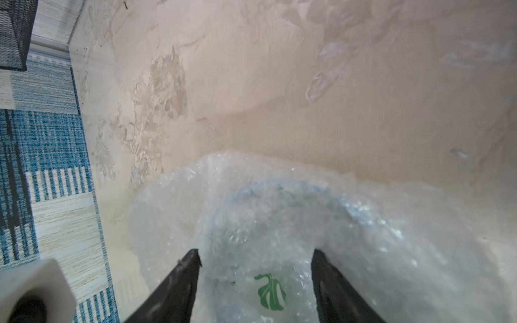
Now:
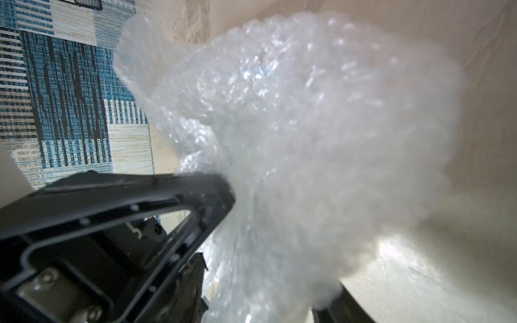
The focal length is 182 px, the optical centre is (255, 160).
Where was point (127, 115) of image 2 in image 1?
[63, 186]
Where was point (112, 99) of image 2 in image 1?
[39, 170]
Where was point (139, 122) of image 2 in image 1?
[80, 191]
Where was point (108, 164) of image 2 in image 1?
[33, 258]
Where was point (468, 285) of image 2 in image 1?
out of view
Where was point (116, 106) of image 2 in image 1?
[45, 178]
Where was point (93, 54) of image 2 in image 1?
[9, 119]
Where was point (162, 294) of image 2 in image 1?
moved
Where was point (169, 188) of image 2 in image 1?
moved
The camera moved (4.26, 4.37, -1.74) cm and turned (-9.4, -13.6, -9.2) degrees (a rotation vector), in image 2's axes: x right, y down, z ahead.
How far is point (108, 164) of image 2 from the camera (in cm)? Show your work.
In image 1: (33, 258)
Lens distortion: small, but non-square pixels can throw off triangulation
Depth by eye ≈ 56.9 cm
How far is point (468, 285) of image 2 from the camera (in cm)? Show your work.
In image 1: out of view, so can't triangulate
Depth by eye ≈ 8.7 cm
